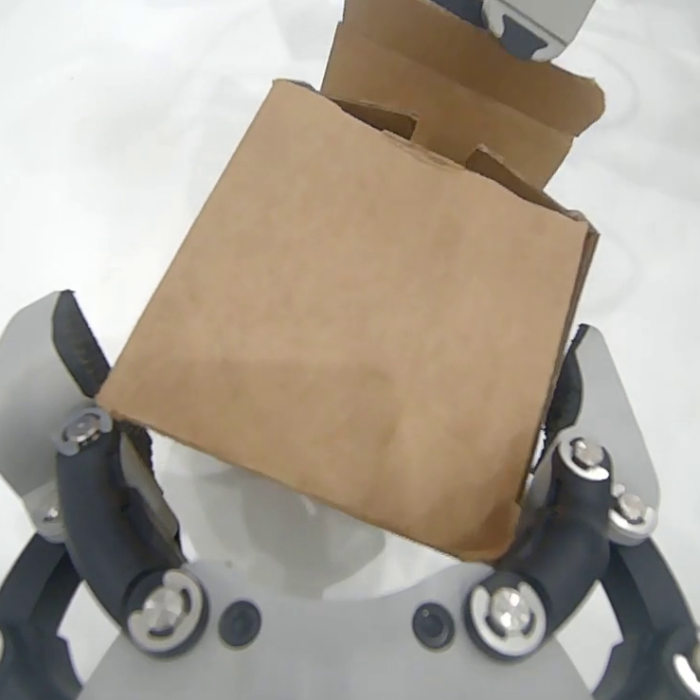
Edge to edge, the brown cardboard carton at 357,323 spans 8.2 centimetres.
